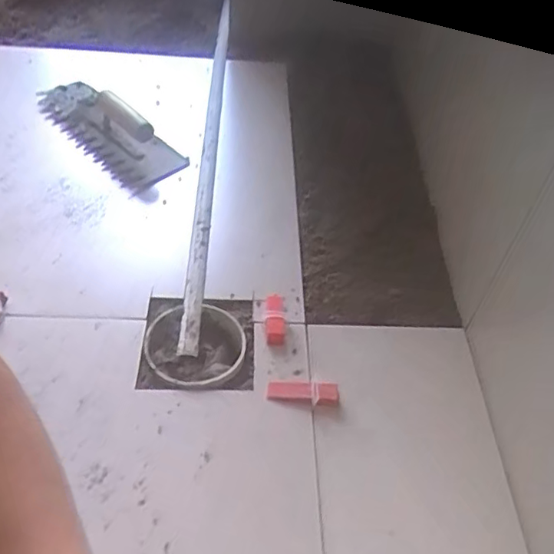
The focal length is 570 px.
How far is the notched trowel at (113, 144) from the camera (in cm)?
82.8
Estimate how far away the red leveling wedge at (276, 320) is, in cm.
64.7
